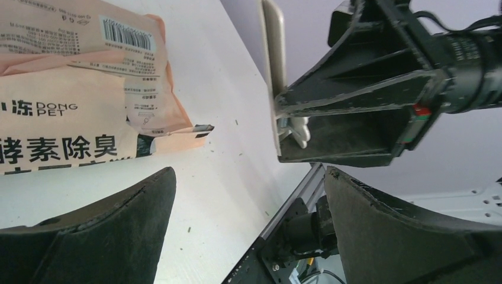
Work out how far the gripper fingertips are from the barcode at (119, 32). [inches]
It measures 10.9 in.
